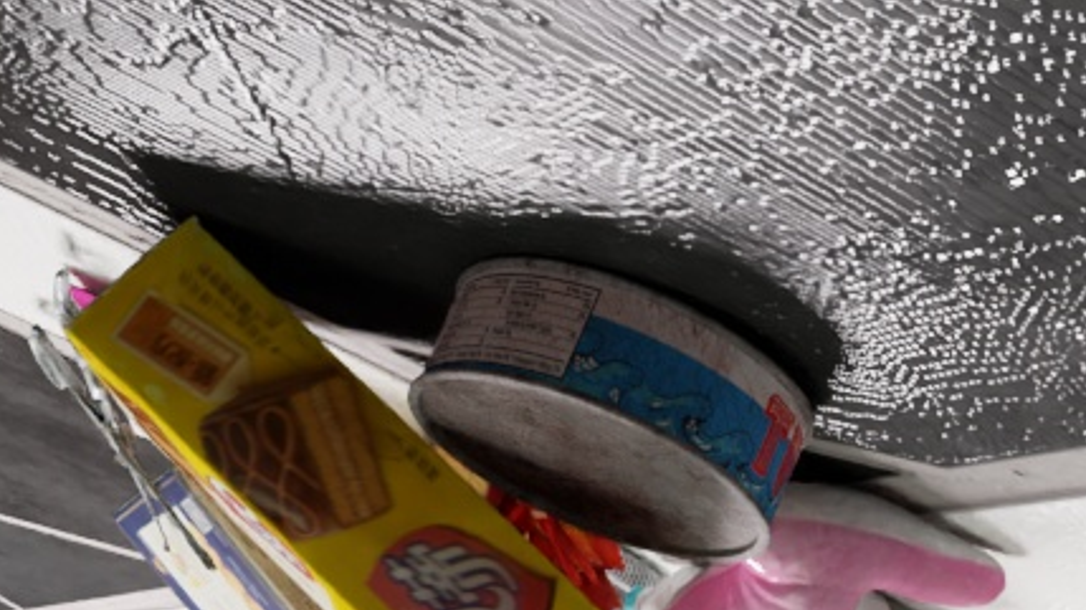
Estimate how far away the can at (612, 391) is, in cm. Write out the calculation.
Edge pixels: (437, 332), (791, 478)
True size ≈ 12.8 cm
Size in pixels = √((791 - 437)² + (478 - 332)²) = 383 px
Focal length ≈ 2320 px
Distance from the camera = focal length · true size / size in pixels = 2320 · 12.8 / 383 = 77.5 cm
